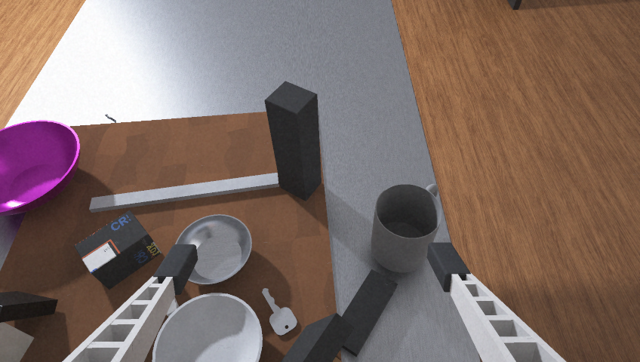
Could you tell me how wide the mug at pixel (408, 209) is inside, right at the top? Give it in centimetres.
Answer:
7.0
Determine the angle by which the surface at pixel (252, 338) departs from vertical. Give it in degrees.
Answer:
47
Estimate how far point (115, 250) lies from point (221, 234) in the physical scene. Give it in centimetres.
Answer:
12.1
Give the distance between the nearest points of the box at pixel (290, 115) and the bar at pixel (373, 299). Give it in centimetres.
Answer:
13.2
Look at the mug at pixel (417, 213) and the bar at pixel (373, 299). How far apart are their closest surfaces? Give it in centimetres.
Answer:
1.6
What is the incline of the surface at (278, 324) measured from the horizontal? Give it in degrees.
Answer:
0
